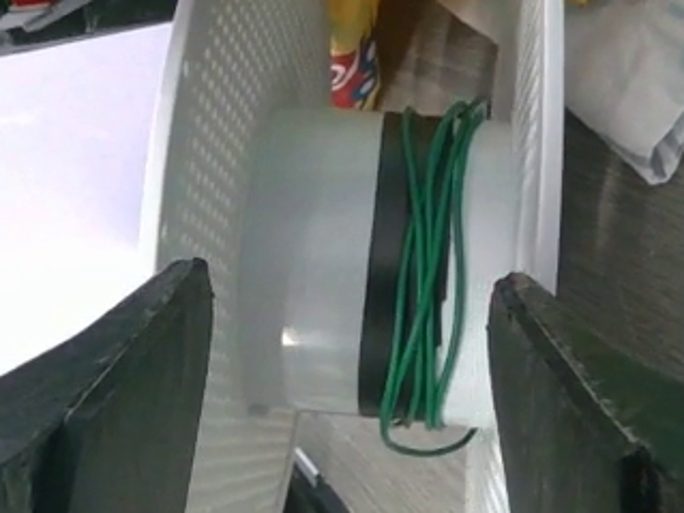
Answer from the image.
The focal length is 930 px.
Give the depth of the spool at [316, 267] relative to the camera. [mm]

The spool at [316, 267] appears at a camera distance of 223 millimetres.

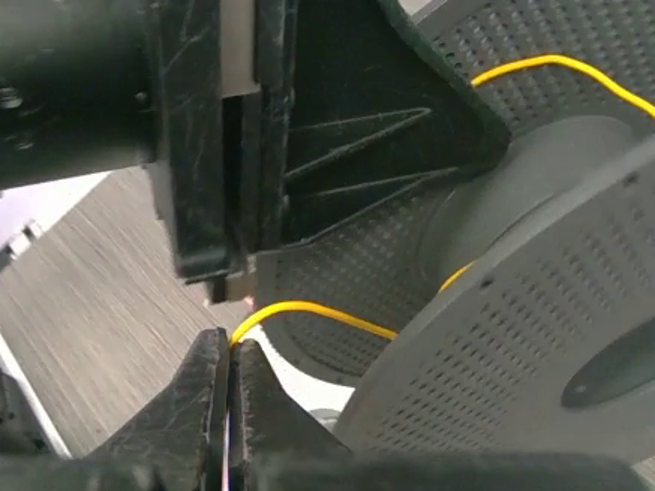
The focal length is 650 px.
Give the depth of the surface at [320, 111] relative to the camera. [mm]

The surface at [320, 111] appears at a camera distance of 147 millimetres.

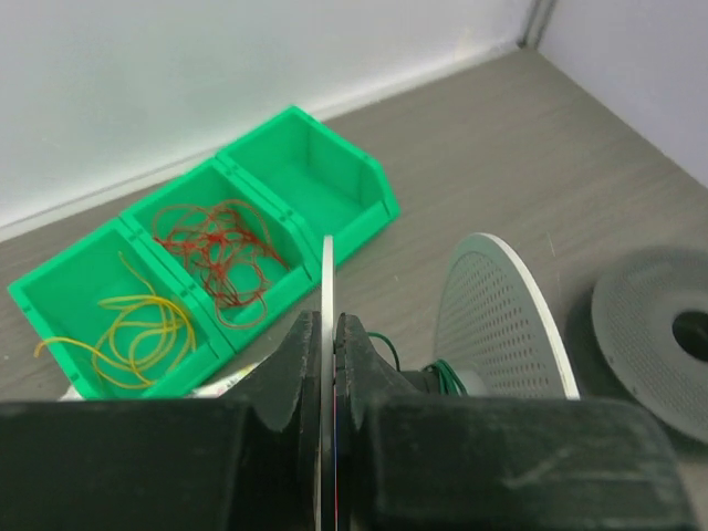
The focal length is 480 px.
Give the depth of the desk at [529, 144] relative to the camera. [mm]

The desk at [529, 144] appears at a camera distance of 662 millimetres.

